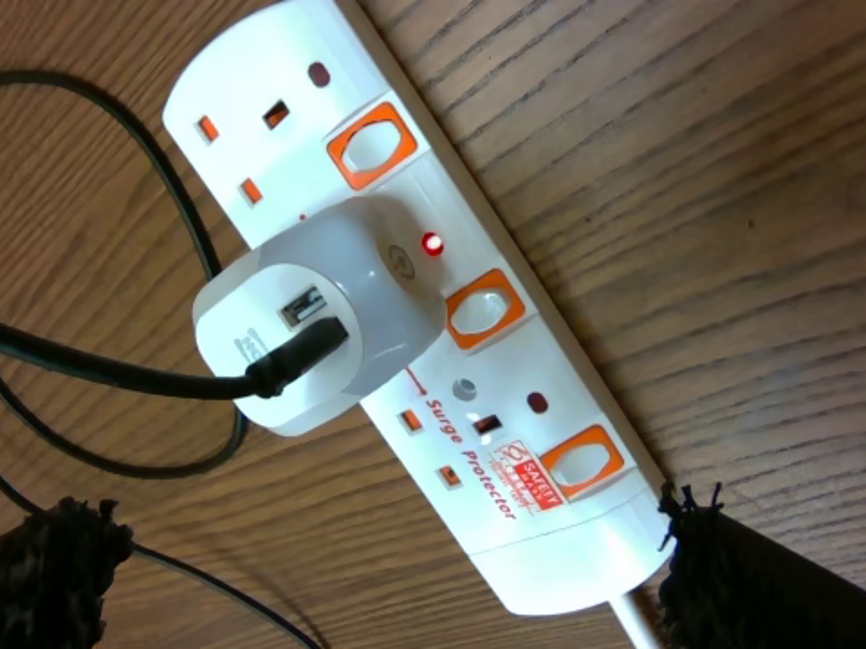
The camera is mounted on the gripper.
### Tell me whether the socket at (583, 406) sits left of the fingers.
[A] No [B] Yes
[A] No

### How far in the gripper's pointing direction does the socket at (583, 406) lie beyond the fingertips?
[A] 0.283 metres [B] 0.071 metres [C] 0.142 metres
[B] 0.071 metres

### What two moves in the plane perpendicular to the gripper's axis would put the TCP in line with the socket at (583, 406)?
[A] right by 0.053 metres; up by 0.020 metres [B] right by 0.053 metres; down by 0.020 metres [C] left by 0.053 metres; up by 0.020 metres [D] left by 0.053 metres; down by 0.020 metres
[B] right by 0.053 metres; down by 0.020 metres

